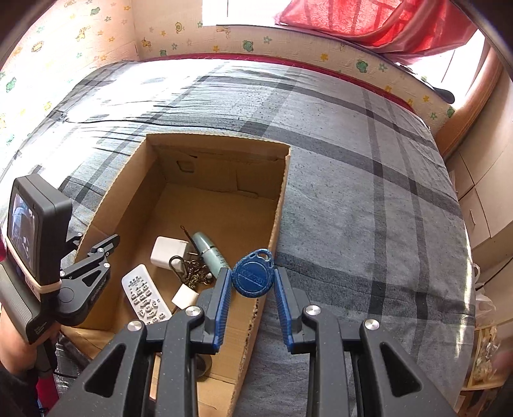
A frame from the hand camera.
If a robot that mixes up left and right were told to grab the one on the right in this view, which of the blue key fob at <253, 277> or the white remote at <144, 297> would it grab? the white remote
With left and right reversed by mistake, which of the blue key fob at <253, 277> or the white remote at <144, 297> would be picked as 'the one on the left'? the blue key fob
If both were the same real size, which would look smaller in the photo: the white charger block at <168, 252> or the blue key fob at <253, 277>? the white charger block
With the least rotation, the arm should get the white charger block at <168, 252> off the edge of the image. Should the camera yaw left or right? right
